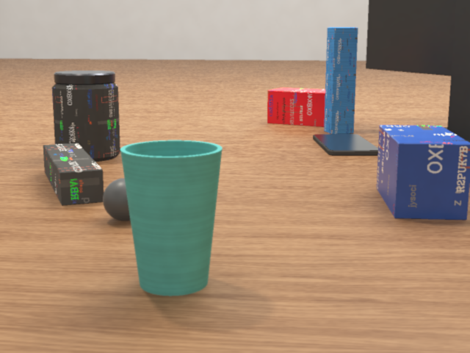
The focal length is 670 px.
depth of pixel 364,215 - 64.6 centimeters.
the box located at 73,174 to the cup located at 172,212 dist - 27.6 centimeters.
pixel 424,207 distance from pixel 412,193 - 1.8 centimeters.
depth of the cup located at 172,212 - 42.8 centimeters.
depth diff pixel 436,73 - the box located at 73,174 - 46.1 centimeters.
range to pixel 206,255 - 45.3 centimeters.
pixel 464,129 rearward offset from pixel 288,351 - 67.6 centimeters.
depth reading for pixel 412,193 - 62.7 centimeters.
